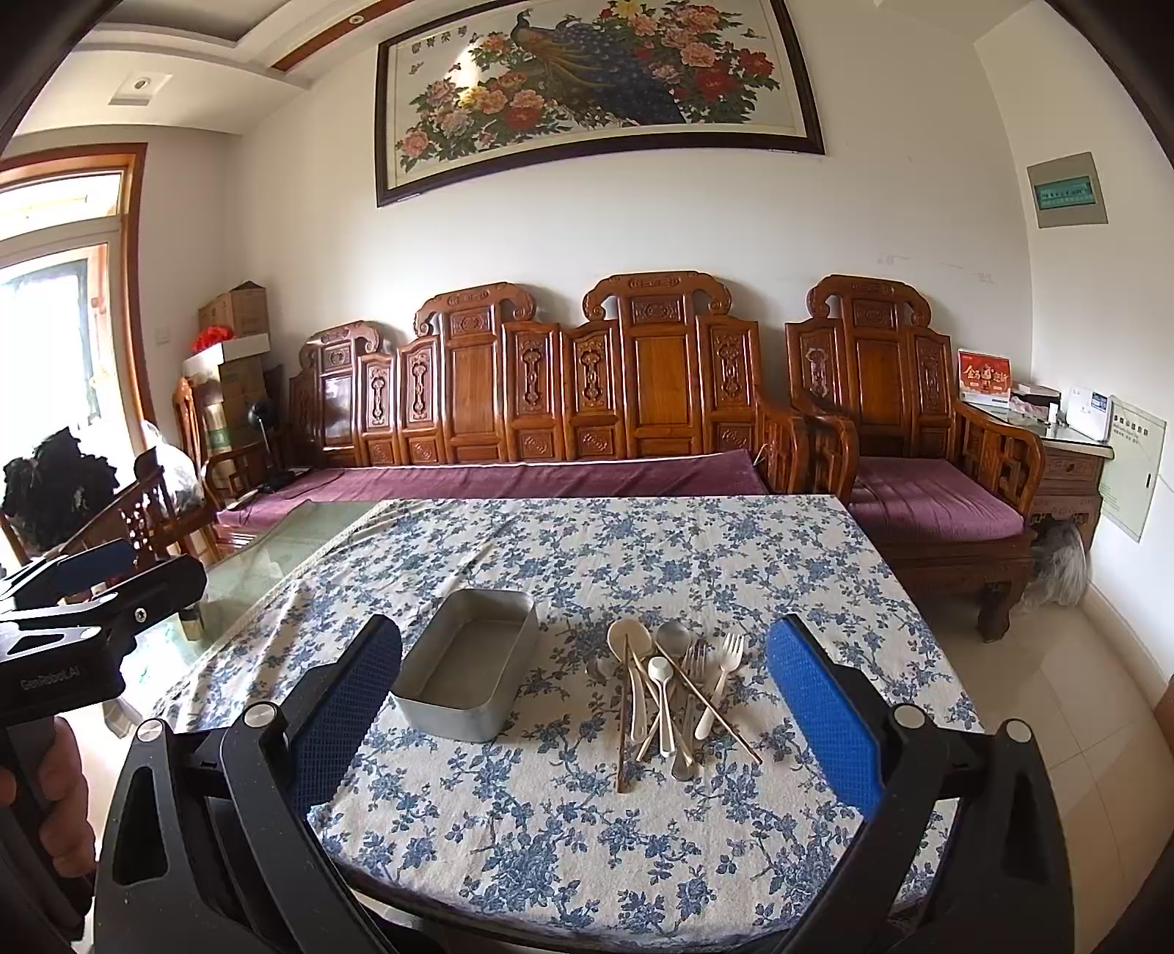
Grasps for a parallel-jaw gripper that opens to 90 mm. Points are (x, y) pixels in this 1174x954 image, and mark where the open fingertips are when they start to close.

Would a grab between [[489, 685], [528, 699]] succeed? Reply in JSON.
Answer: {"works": true}

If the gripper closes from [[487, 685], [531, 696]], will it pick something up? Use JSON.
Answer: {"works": true}

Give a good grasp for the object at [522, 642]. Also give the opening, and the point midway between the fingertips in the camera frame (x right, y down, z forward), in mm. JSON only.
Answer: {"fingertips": [[490, 682], [525, 710]], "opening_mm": 61, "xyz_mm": [-82, 212, 442]}

